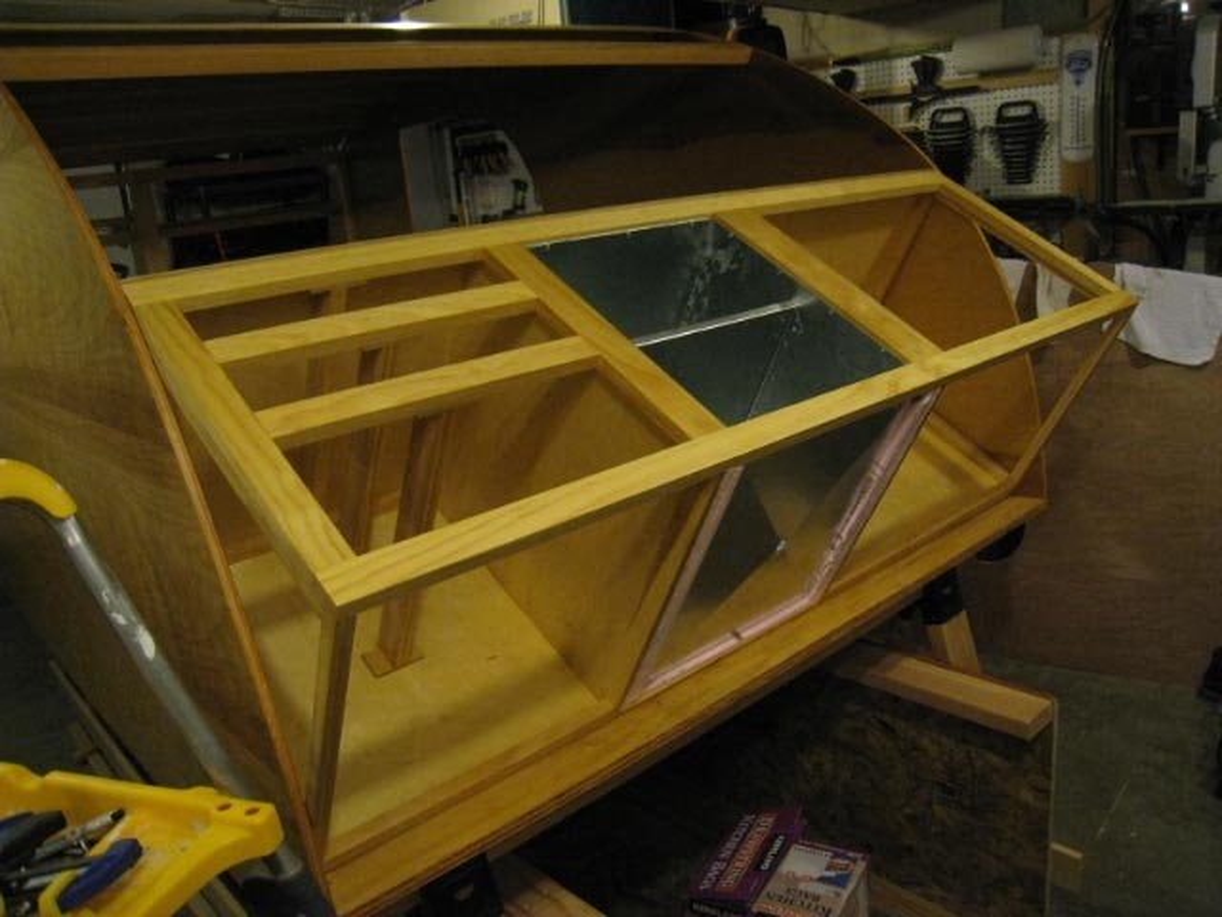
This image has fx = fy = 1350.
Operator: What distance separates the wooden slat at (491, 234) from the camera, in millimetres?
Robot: 2023 millimetres.
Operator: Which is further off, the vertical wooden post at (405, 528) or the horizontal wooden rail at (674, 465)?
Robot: The vertical wooden post.
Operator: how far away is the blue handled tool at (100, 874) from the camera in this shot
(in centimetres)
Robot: 135.1 centimetres.
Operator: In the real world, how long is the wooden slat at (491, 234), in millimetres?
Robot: 1148 millimetres.
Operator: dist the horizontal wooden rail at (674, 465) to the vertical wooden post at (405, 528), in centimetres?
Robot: 59.4 centimetres.
